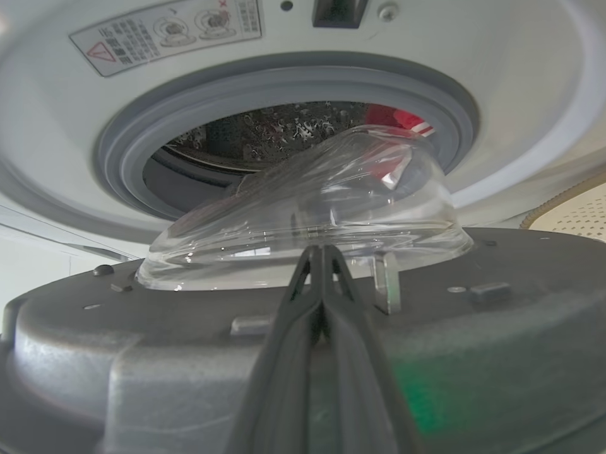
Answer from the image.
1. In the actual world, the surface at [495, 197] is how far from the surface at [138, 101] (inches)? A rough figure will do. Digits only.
12
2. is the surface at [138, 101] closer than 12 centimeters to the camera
No
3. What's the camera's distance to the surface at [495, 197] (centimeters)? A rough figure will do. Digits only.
30
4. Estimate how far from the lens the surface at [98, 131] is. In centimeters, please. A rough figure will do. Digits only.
18
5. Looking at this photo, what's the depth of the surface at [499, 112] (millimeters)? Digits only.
186
